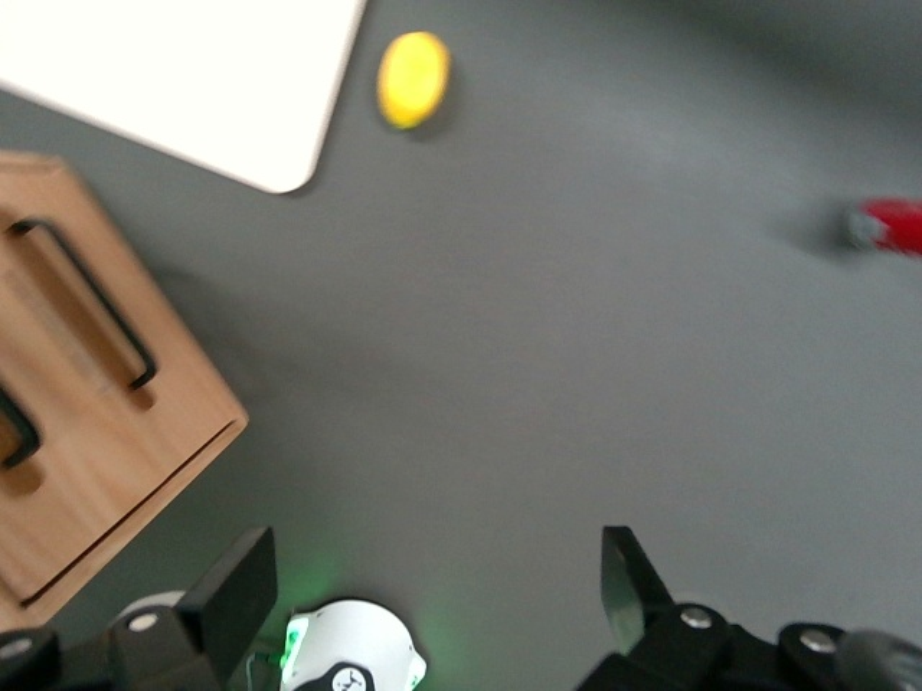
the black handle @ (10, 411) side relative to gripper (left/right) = left
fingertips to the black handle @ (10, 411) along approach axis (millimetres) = 202
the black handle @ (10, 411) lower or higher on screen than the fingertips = higher
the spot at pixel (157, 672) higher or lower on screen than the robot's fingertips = lower
